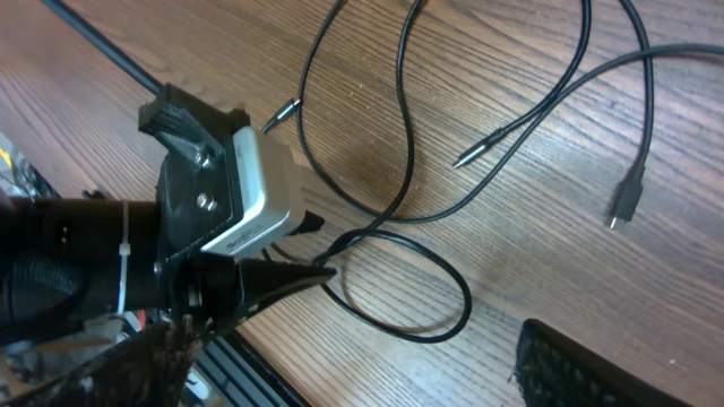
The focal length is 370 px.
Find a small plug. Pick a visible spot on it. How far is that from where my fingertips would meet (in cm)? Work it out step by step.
Where the fingertips would meet: at (357, 336), depth ≈ 9.5 cm
Small plug: at (629, 190), depth ≈ 22.4 cm
Forward = object depth − fingertip depth = 22.4 − 9.5 = 12.9 cm
Right of the fingertips ≈ 16.7 cm
Down from the fingertips ≈ -4.2 cm
Total distance = √(forward² + right² + down²) = √(12.9² + 16.7² + (-4.2)²) = 21.5 cm
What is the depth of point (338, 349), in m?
0.337
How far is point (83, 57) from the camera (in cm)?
49.9
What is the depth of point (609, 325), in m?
0.240
